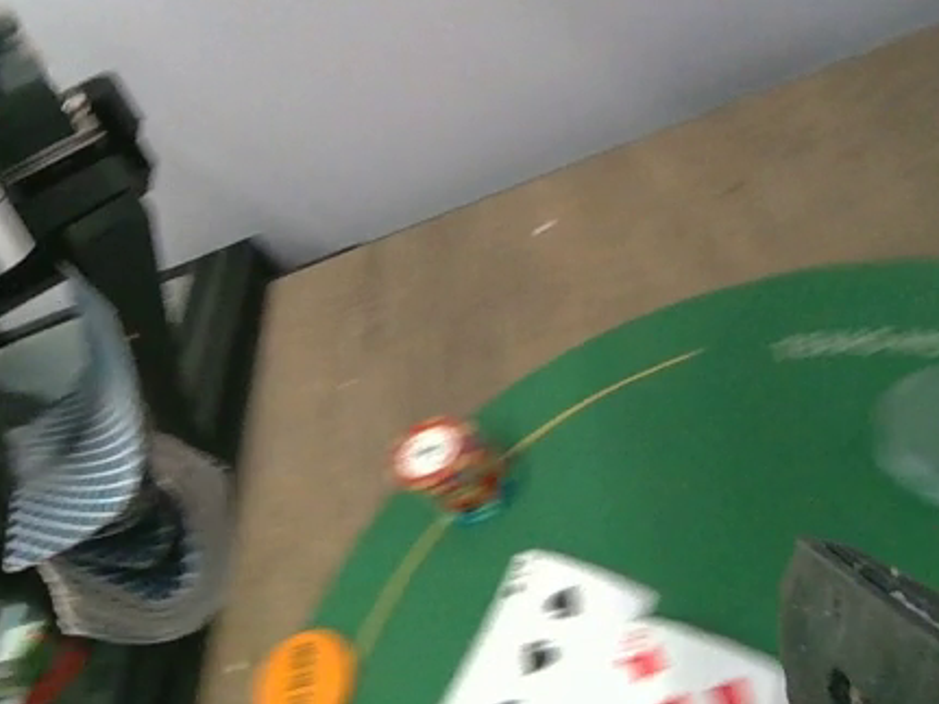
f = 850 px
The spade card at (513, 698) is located 27.4 centimetres from the end effector's fingertips.
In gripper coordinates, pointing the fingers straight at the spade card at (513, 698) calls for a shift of 5.2 centimetres to the right and 21.6 centimetres down.
